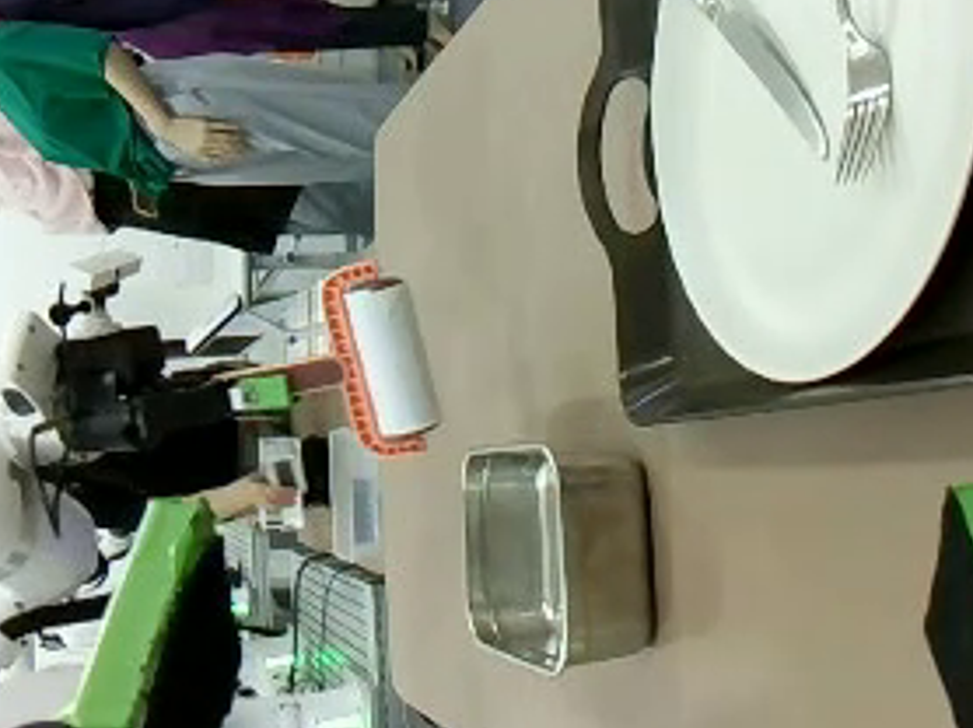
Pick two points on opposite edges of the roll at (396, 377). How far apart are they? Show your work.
Real span ~ 10.4 cm
Opposite edges: (373, 281), (410, 434)
Span in the image = sqrt((410 - 373)**2 + (434 - 281)**2) = 157 px
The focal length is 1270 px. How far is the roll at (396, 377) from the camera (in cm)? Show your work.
Distance = focal length * real span / span in the image = 1270 * 10.4 / 157 = 84.1 cm
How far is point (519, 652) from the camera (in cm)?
73.0
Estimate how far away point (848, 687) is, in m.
0.491
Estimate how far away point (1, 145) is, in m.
2.463
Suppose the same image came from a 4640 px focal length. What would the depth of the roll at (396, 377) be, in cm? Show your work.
Distance = focal length * real span / span in the image = 4640 * 10.4 / 157 = 307.4 cm
